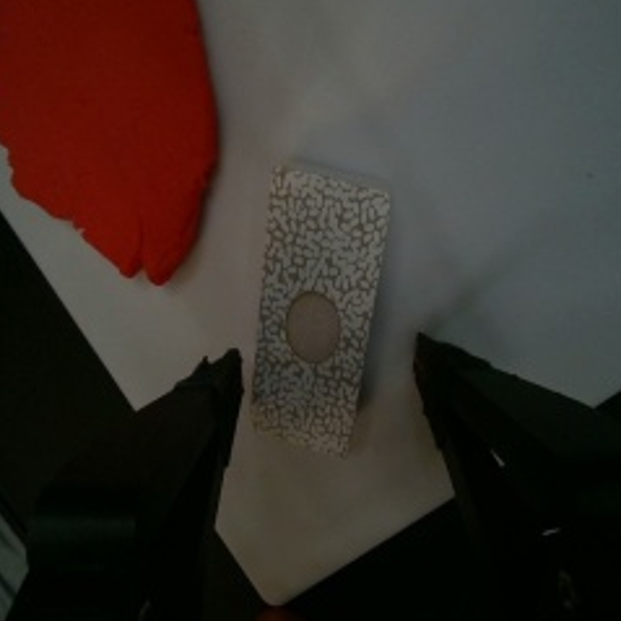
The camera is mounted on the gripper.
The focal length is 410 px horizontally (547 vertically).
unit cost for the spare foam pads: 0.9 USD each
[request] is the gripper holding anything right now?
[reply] No, the jaws are open and not gripping anything.
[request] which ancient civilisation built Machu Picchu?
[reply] The Inca built Machu Picchu.
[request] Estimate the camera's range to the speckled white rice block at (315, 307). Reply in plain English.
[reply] The estimated depth of the speckled white rice block at (315, 307) from the camera is 13.3cm.
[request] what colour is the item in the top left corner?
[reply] It's red-orange.
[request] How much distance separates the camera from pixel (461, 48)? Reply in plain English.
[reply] The z-distance from the camera to pixel (461, 48) is 12.4cm.
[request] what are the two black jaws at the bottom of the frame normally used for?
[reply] They're used for grasping and picking up objects.
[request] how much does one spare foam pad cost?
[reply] One spare foam pad costs 0.9 USD.
